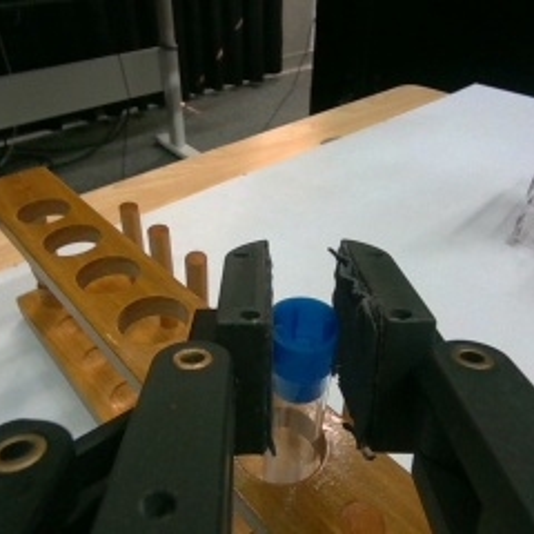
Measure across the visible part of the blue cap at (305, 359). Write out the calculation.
Actual span ≈ 2.0 cm
Edge pixels: (305, 299), (305, 401)
Apparent span = 401 - 299 = 102 px
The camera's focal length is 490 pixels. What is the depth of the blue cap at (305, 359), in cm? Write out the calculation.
Depth = focal length * actual span / apparent span = 490 * 2.0 / 102 = 9.6 cm
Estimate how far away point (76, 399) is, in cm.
23.4
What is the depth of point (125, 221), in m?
0.242
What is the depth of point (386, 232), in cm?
35.3
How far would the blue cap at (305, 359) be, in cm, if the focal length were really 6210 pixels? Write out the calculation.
Depth = focal length * actual span / apparent span = 6210 * 2.0 / 102 = 121.8 cm
